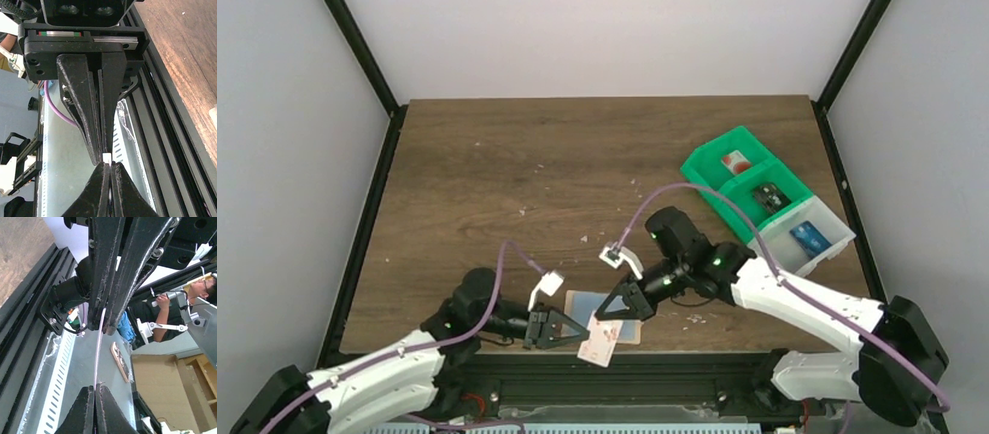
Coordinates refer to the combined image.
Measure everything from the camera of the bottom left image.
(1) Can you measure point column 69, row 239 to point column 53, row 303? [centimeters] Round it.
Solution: Approximately 36 centimeters
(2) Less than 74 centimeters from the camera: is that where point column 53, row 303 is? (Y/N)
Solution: Y
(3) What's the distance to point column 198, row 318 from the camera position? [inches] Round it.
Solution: Approximately 35 inches
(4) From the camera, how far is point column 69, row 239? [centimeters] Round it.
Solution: Approximately 65 centimeters
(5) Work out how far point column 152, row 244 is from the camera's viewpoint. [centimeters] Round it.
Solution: Approximately 8 centimeters
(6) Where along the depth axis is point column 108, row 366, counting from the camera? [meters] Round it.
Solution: Approximately 0.59 meters
